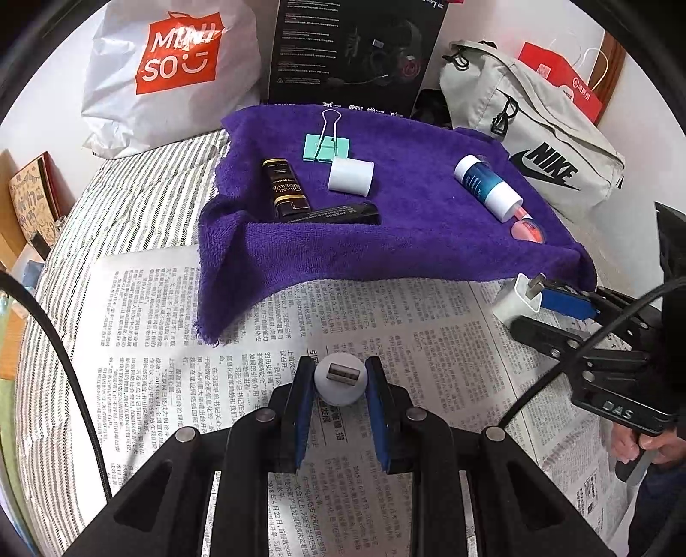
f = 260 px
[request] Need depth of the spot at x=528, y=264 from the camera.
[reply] 176 mm.
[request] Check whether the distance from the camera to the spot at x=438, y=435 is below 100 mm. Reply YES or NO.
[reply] YES.
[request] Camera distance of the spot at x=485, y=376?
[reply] 140 mm.
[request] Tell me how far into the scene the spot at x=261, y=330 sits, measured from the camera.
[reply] 134 mm.
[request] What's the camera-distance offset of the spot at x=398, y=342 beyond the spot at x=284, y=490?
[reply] 51 mm.
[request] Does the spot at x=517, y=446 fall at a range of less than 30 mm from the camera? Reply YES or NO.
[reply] NO.
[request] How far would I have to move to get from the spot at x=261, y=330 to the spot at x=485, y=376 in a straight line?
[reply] 135 mm.
